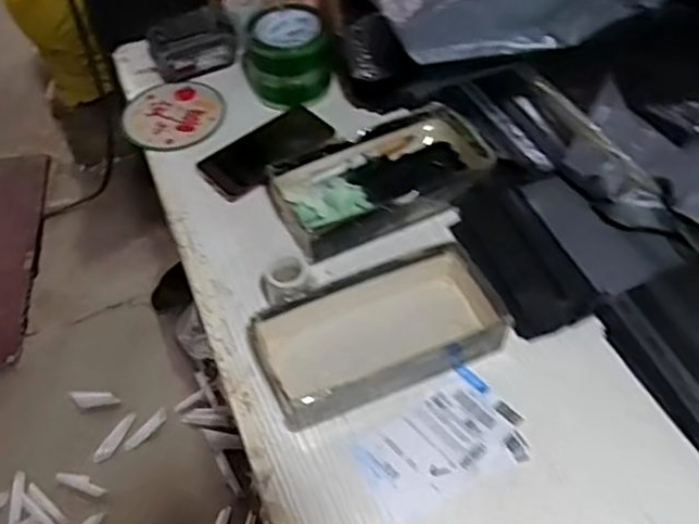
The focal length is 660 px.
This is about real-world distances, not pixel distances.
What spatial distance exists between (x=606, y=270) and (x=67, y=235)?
149.3cm

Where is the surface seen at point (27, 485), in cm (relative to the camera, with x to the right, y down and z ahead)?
(-68.3, 47.5, 135.4)

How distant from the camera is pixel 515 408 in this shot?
23.36 inches

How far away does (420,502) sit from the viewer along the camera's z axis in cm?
54.6

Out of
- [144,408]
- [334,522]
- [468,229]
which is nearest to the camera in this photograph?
[334,522]

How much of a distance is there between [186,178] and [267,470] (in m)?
0.36

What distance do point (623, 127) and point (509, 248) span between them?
0.792ft

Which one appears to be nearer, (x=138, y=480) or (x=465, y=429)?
(x=465, y=429)

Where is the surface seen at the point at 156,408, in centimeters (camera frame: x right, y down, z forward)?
(-43.2, 32.8, 145.2)

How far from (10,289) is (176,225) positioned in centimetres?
114.9

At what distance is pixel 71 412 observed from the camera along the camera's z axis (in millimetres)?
1444

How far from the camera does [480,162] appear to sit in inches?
27.83

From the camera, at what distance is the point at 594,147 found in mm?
753

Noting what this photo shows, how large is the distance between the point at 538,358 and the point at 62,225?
1525mm

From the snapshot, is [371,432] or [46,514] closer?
[371,432]

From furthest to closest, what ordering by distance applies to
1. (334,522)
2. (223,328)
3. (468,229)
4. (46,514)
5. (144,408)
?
(144,408)
(46,514)
(468,229)
(223,328)
(334,522)

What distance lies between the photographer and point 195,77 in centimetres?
88.0

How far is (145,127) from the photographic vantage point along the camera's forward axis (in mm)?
818

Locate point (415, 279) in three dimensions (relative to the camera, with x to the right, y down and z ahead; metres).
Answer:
(0.062, 0.017, 0.644)

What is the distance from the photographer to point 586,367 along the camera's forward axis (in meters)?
0.61

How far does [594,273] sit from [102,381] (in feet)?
3.86

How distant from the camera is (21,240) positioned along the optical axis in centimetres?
174.8

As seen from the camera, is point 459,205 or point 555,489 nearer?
point 555,489
